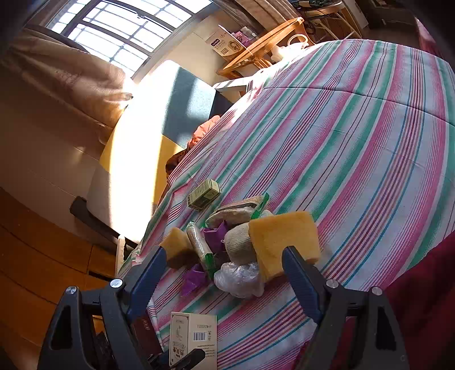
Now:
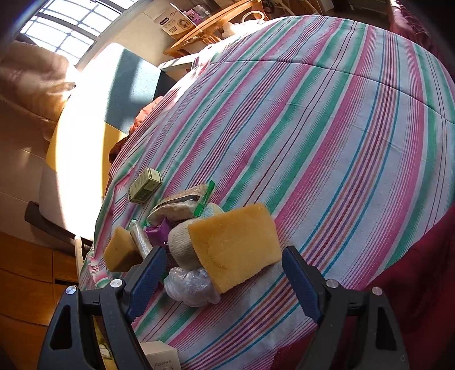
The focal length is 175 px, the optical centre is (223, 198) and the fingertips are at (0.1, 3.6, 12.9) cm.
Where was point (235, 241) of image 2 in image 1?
[285, 236]
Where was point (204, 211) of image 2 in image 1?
[260, 216]
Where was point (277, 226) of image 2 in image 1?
[319, 232]
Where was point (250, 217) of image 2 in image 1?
[298, 219]
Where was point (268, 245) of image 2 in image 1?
[310, 246]
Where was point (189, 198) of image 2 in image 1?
[247, 205]
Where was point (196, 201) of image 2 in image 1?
[254, 208]
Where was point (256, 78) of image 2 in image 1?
[306, 105]
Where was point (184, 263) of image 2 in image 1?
[237, 258]
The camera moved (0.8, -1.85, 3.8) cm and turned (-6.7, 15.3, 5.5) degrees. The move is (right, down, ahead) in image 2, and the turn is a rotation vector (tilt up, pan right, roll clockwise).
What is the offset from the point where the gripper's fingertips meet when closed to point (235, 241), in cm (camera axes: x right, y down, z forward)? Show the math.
Match in image 1: (285, 236)
Lens distortion: small
Without the rotation = (285, 236) rotated by (6.7, -15.3, -5.5) degrees = (237, 210)
Disparity in y = 210 - 241 = -31 px
Pixels from centre = 210 - 198 = 12 px
Depth = (focal length * move down - pixels from centre * move ahead) / disparity = (175 * (-1.85) - 12 * 3.8) / (-31) = (-323.75 - 45.6) / (-31) = -369.35 / (-31) = 11.9 cm
Right of the camera = (x - centre x) * depth / focal length = (235 - 223) * 11.9 / 175 = 0.8 cm
Down from the camera = (y - centre y) * depth / focal length = (241 - 198) * 11.9 / 175 = 2.9 cm
Offset = (right, down, depth) - fingertips = (0.8, 2.9, 11.9) - (0.1, 3.6, 12.9) = (0.7, -0.7, -1.0) cm
Between the fingers? yes
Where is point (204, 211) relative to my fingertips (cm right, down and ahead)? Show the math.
Match in image 1: (260, 216)
Lens distortion: small
Without the rotation = (260, 216) rotated by (6.7, -15.3, -5.5) degrees = (213, 194)
Disparity in y = 194 - 211 = -17 px
Pixels from centre = 194 - 198 = -4 px
Depth = (focal length * move down - pixels from centre * move ahead) / disparity = (175 * (-1.85) - (-4) * 3.8) / (-17) = (-323.75 - (-15.2)) / (-17) = -308.55 / (-17) = 18.2 cm
Right of the camera = (x - centre x) * depth / focal length = (204 - 223) * 18.2 / 175 = -2.0 cm
Down from the camera = (y - centre y) * depth / focal length = (211 - 198) * 18.2 / 175 = 1.4 cm
Offset = (right, down, depth) - fingertips = (-2.0, 1.4, 18.2) - (0.1, 3.6, 12.9) = (-2.1, -2.2, 5.3) cm
Between the fingers? no
